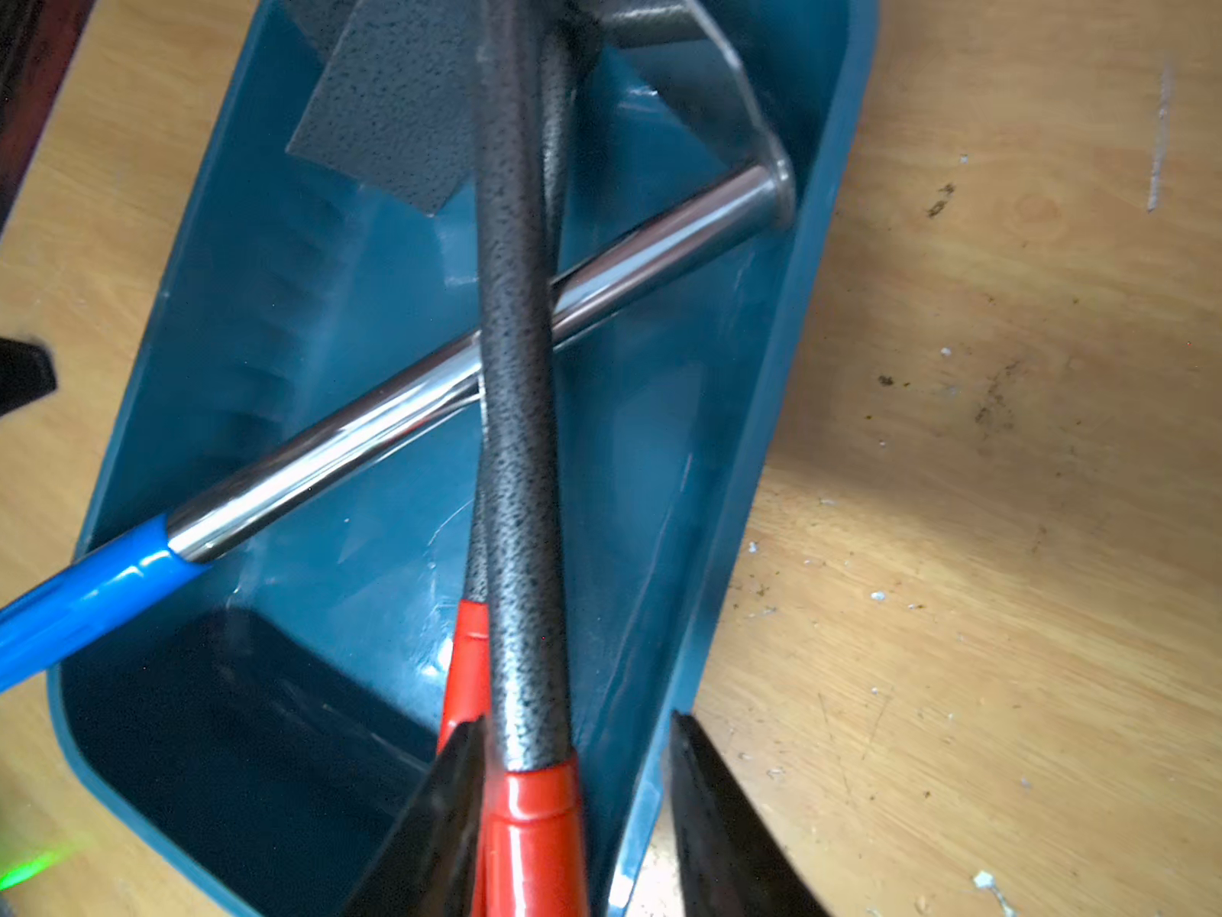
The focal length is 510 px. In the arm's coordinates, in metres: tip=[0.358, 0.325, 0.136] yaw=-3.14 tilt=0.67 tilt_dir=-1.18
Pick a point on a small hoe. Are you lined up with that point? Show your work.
Small hoe: pixel (520, 445)
Going straight down, the gripper lands at: (648, 634)
Error right in the image ≈ -0.021 m
Error up in the image ≈ 0.059 m
Image right, in the arm's axes = (cos(yaw), sin(yaw)) = (cos(-3.14), sin(-3.14)) = (-1.000, -0.002)
Image up, in the arm's axes = (-sin(yaw), cos(yaw)) = (0.002, -1.000)
Move = error right * image right + error up * image up = -0.021 * (-1.000, -0.002) + 0.059 * (0.002, -1.000) = (0.021, -0.059) m
Goal = tip + move = (0.358, 0.325) + (0.021, -0.059) = (0.379, 0.266) m
Length of the move = sqrt(0.021^2 + (-0.059)^2) = 0.063 m
Lined up (within 0.02 m)? 0.063 >= 0.02, so no
